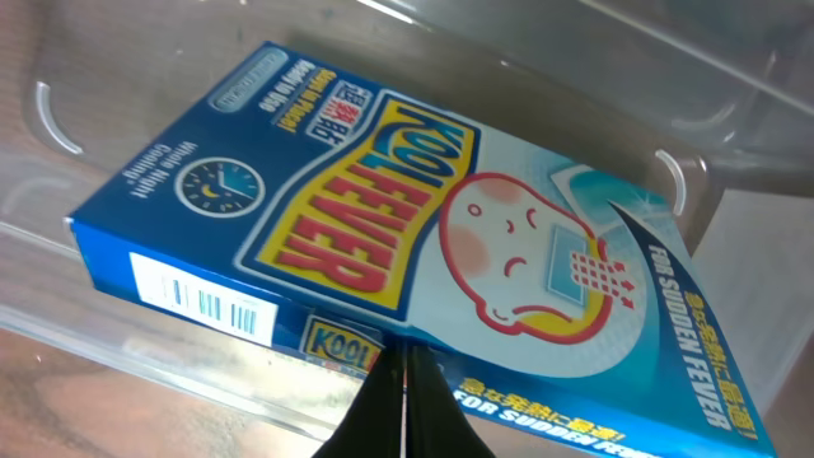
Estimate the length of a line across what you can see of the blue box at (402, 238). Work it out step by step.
Real size ≈ 16.6 cm
Opposite edges: (141, 152), (727, 346)
Size in the image = √((727 − 141)² + (346 − 152)²) = 617 px
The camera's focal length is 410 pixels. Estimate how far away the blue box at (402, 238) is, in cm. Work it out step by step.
Depth = focal length × real size ÷ size in the image = 410 × 16.6 ÷ 617 = 11.0 cm
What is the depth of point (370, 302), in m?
0.093
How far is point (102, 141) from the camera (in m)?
0.177
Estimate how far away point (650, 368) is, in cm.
10.4
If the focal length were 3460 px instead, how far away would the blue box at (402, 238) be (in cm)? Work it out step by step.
Depth = focal length × real size ÷ size in the image = 3460 × 16.6 ÷ 617 = 93.1 cm
